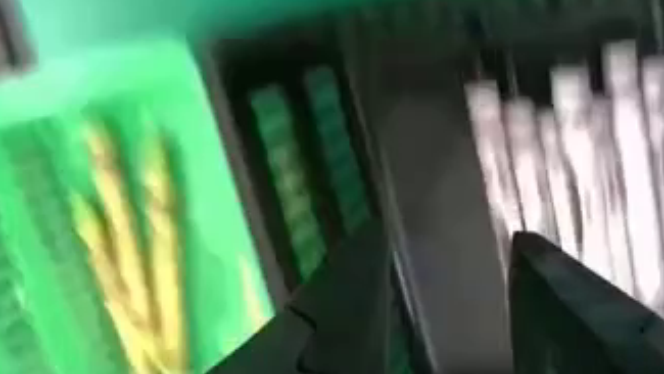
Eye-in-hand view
**Let me know the depth of the surface at 358,238. [cm] Digits only.**
10.1

**camera to the surface at 62,229 longer than camera to the surface at 573,281? Answer yes or no.**
Yes.

**camera to the surface at 325,103 distance pls
[cm] Digits only.**
17.5

**what depth is the surface at 354,78 at
[cm] Digits only.**
18.7

